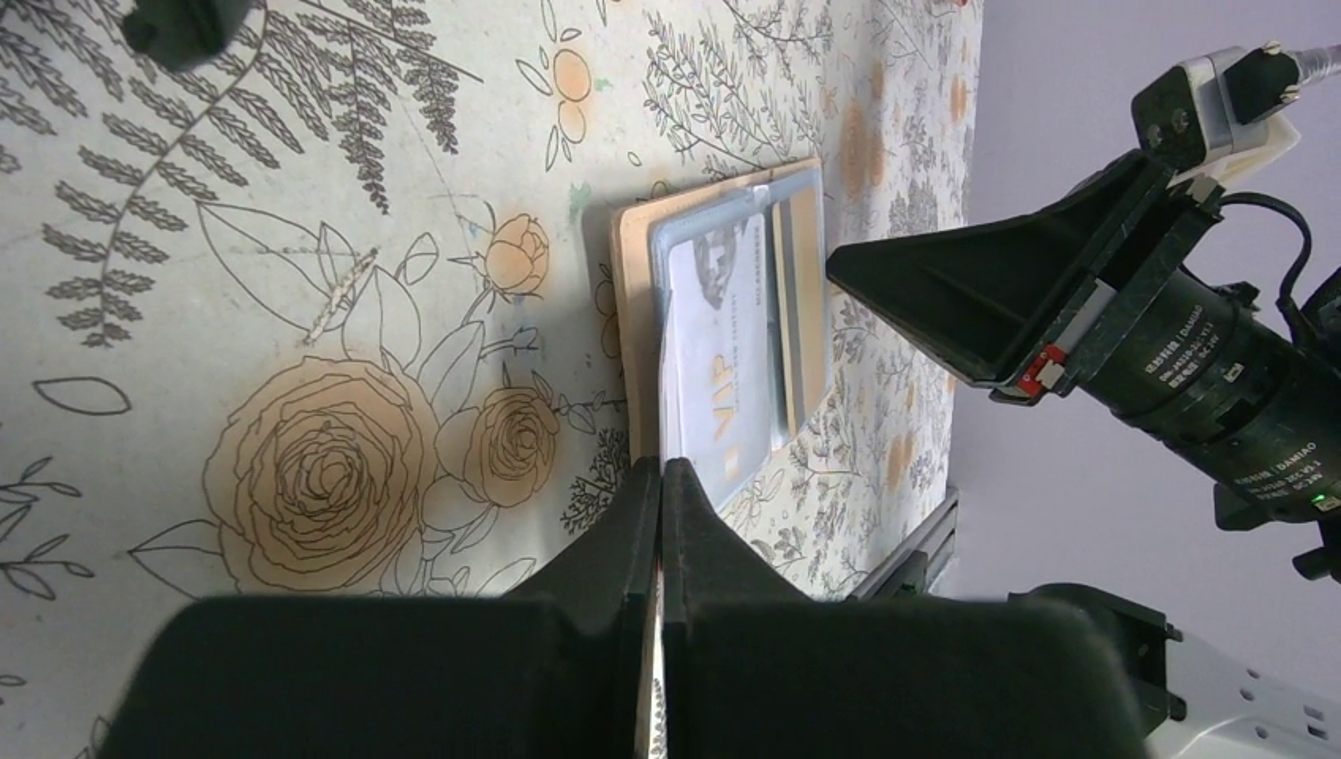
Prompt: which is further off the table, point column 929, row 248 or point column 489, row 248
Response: Point column 929, row 248.

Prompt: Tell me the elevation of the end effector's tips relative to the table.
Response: About 25 millimetres.

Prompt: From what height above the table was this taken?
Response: About 101 millimetres.

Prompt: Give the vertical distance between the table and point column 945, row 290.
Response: About 54 millimetres.

